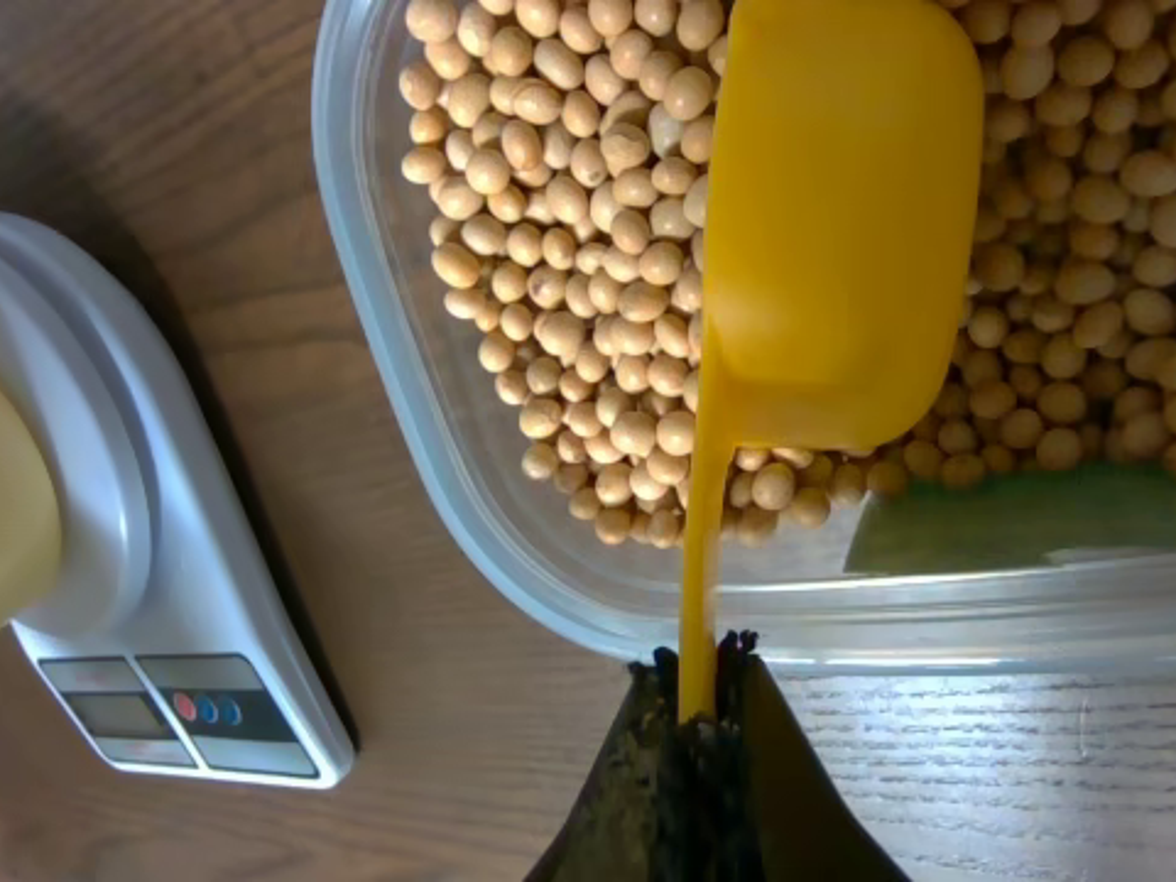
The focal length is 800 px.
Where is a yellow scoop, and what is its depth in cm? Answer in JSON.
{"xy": [848, 109], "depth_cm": 8.2}
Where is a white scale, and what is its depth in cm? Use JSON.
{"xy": [158, 638], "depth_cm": 27.9}
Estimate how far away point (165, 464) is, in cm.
24.4
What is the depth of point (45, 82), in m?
0.24
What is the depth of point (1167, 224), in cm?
10.4
